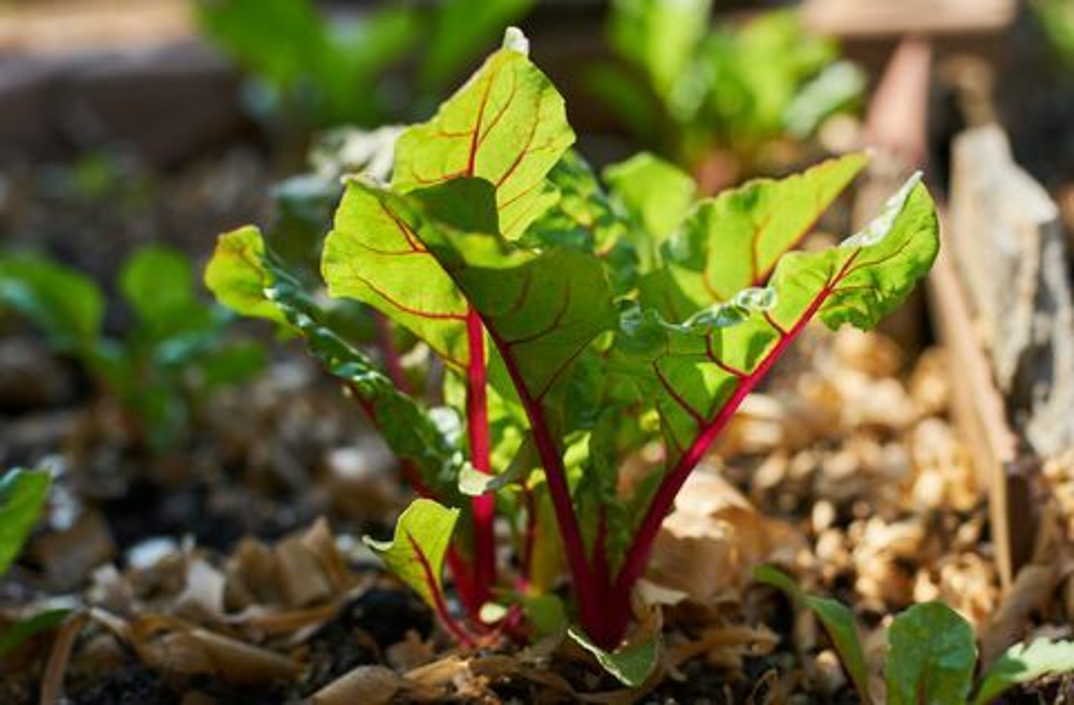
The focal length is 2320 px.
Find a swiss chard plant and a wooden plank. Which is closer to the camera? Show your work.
Swiss chard plant: pixel (562, 341), depth ≈ 58.9 cm
Wooden plank: pixel (954, 305), depth ≈ 81.4 cm
Depths: 58.9 < 81.4
Closer to the camera: swiss chard plant
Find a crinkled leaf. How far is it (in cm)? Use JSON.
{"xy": [773, 318], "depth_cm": 60.1}
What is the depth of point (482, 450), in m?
0.642
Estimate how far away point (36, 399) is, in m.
0.955
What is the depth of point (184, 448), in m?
0.896
